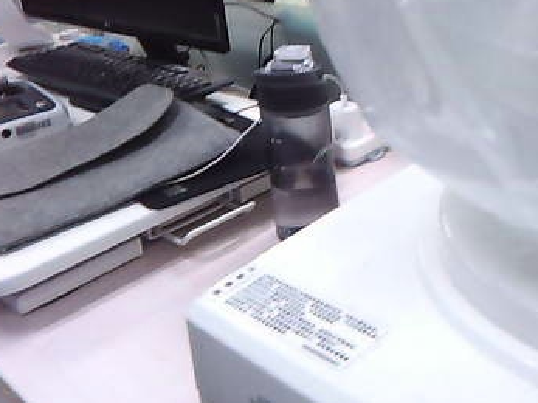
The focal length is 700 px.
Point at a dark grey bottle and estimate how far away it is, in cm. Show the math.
Position in the image: (293, 95)
Edges: (268, 144), (330, 135)
Span in the image = √((330 - 268)² + (144 - 135)²) = 63 px
Physical span ≈ 6.2 cm
Distance = focal length · physical span / span in the image = 700 · 6.2 / 63 = 68.9 cm
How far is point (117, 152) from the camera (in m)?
0.81
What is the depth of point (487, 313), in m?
0.27
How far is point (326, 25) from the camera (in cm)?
27.8
